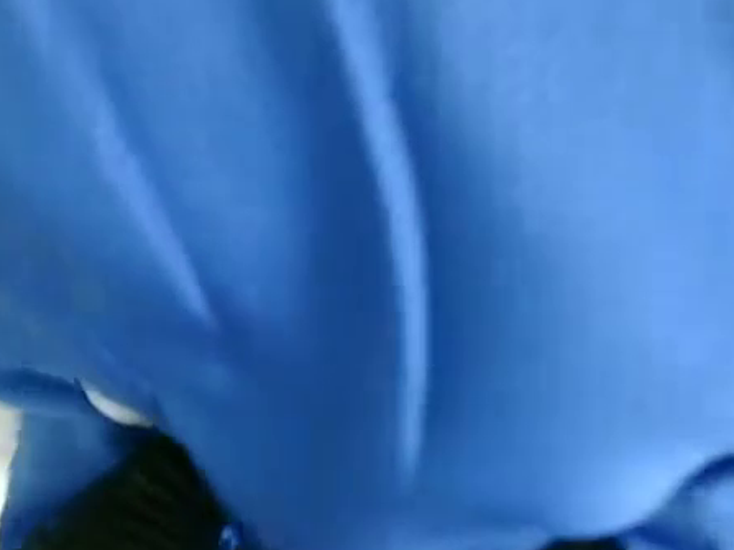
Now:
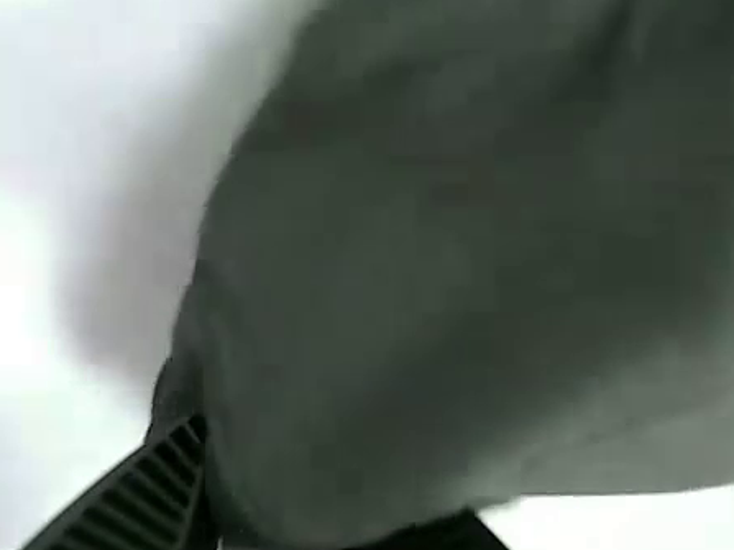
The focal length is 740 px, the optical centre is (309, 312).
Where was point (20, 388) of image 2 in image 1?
out of view
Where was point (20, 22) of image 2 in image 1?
out of view
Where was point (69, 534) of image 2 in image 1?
on the gripper
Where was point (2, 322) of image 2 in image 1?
out of view
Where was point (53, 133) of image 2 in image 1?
out of view
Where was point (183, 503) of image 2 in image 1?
on the gripper
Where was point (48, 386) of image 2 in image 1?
out of view
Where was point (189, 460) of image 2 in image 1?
on the gripper
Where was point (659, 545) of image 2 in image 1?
out of view
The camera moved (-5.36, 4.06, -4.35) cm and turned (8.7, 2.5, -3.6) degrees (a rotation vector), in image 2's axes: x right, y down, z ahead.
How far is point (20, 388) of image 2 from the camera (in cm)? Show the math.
Match in image 1: out of view, so can't triangulate
Estimated depth ≈ 18.6 cm
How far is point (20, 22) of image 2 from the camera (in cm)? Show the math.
Match in image 1: out of view, so can't triangulate
Estimated depth ≈ 14.1 cm
